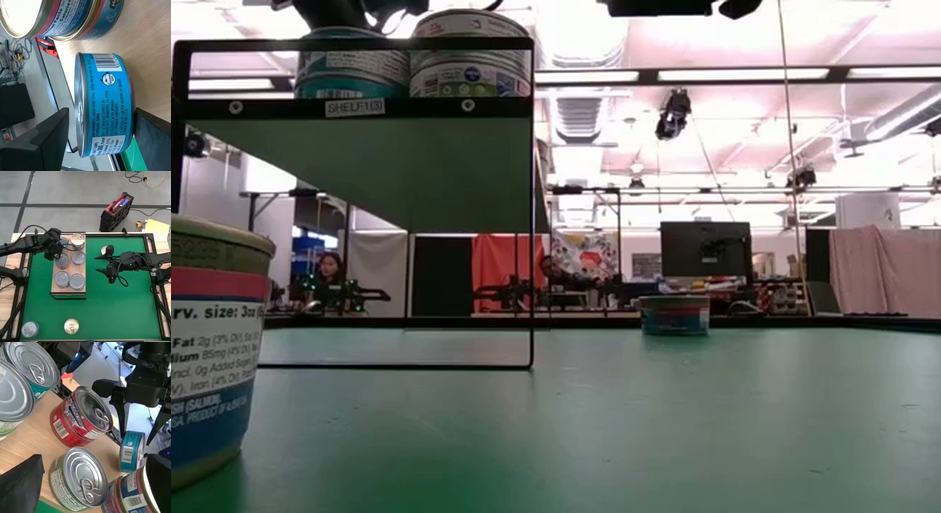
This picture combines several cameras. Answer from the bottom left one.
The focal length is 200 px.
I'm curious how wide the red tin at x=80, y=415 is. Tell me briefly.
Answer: Close to 3.0 in.
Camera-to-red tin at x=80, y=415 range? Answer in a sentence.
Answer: The red tin at x=80, y=415 sits about 11.6 in away.
